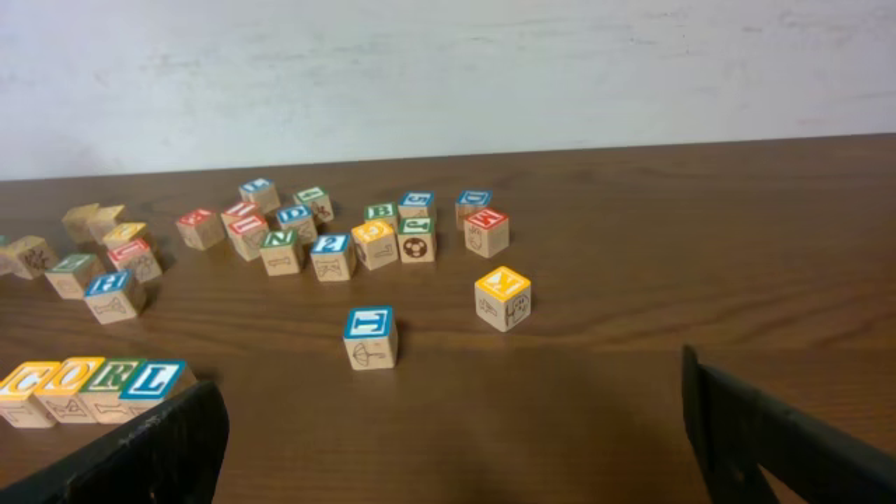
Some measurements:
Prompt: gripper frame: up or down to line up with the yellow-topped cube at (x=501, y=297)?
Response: down

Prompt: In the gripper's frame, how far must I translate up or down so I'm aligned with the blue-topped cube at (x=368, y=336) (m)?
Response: down 0.104

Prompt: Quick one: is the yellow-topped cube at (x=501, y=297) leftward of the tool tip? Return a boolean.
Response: false

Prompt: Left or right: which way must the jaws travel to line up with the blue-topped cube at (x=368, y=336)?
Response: left

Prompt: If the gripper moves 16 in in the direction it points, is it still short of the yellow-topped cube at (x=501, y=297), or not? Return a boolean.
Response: false

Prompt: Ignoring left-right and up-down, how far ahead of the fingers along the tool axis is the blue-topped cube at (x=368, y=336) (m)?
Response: 0.174

